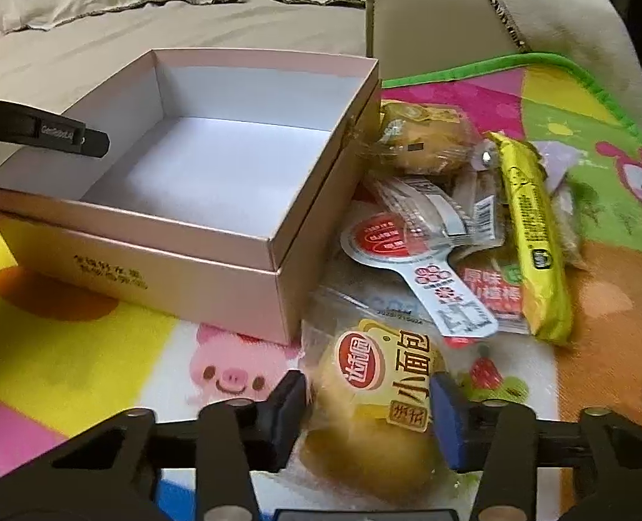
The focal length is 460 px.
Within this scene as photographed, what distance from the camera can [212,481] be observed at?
2.58 inches

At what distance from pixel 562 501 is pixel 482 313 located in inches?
3.41

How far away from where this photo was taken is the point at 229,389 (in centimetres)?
20.4

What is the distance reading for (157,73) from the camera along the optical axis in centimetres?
34.7

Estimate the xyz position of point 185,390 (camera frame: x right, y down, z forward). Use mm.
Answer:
(-64, 59, 204)

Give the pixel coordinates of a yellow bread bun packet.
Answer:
(384, 368)

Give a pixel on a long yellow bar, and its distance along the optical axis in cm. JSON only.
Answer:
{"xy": [531, 223], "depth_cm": 21.6}

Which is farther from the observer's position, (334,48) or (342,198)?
(334,48)

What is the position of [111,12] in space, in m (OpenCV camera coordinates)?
(-0.562, -0.647, 1.009)

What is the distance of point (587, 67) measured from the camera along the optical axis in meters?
0.360

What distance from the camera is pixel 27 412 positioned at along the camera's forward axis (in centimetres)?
19.0

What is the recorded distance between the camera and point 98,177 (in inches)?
12.65

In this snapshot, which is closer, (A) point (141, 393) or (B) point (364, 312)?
(A) point (141, 393)

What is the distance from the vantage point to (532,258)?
0.206 metres

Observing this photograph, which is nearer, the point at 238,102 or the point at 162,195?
the point at 162,195

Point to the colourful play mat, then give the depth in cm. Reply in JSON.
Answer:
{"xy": [45, 337], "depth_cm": 22.4}

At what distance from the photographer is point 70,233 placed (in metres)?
0.210

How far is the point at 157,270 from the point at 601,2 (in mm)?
426

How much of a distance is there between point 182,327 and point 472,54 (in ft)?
1.153

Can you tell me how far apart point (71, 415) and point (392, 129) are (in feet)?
0.790
